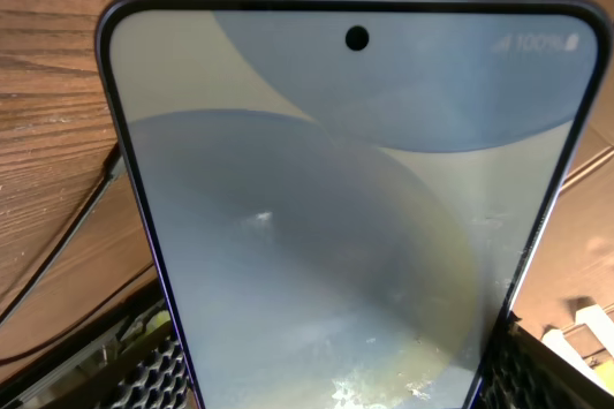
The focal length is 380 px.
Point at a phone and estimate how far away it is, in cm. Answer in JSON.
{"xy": [349, 133], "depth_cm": 6.3}
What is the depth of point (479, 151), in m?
0.064
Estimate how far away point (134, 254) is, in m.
0.360
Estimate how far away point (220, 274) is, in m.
0.077
